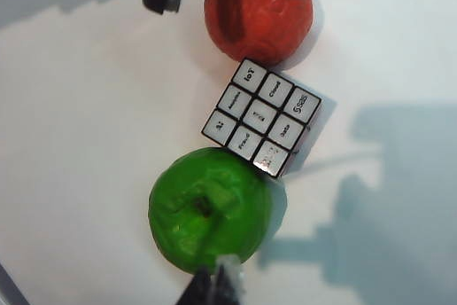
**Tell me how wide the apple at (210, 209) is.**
I'd estimate 3.0 inches.

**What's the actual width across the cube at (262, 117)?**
I'd say 2.3 inches.

